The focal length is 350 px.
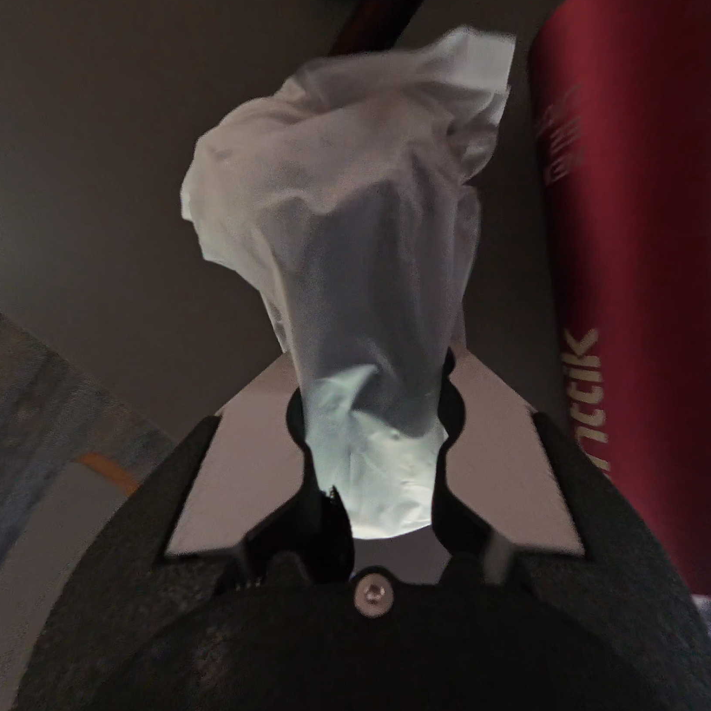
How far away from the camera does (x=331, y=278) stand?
95mm

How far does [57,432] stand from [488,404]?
183.0 centimetres

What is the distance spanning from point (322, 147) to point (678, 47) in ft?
0.327

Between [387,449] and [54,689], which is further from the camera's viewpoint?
[387,449]

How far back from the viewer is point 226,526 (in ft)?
0.214

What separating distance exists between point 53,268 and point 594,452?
26.6 centimetres

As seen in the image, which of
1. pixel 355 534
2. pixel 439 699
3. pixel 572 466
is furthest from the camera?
pixel 355 534

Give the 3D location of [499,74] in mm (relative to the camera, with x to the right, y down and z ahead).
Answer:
(48, -90, 113)

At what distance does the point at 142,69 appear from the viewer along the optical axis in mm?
168

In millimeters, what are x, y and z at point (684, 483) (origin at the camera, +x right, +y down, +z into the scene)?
(112, 43, 108)

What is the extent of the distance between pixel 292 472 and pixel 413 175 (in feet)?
0.269

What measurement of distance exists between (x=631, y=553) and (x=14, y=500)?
2133 millimetres

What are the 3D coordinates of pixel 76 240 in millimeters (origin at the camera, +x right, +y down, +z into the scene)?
(-136, -56, 186)

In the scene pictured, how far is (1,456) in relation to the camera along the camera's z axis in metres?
1.500

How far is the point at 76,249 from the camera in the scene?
18.7 centimetres

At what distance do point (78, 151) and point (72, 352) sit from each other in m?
0.097

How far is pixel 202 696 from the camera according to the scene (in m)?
0.042

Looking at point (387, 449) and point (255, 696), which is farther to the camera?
point (387, 449)

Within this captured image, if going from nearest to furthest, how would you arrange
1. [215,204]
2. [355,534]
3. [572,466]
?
[572,466] < [215,204] < [355,534]

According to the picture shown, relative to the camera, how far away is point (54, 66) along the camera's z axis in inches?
6.85

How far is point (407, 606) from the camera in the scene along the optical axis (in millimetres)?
49

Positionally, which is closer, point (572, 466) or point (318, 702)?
point (318, 702)

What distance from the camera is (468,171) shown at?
5.24 inches
